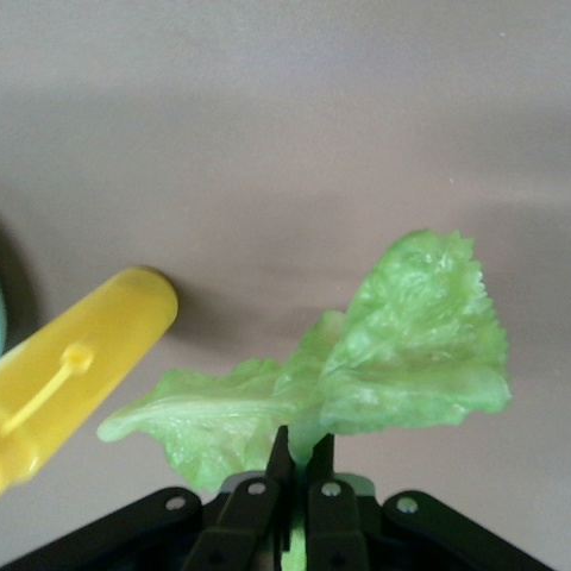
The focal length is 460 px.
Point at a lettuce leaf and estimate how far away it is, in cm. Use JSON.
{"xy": [413, 356], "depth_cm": 14.7}
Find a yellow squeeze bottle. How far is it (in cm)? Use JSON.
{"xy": [17, 411], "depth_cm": 18.5}
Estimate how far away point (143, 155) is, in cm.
26.8
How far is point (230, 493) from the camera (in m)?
0.120
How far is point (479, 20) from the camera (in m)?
0.216
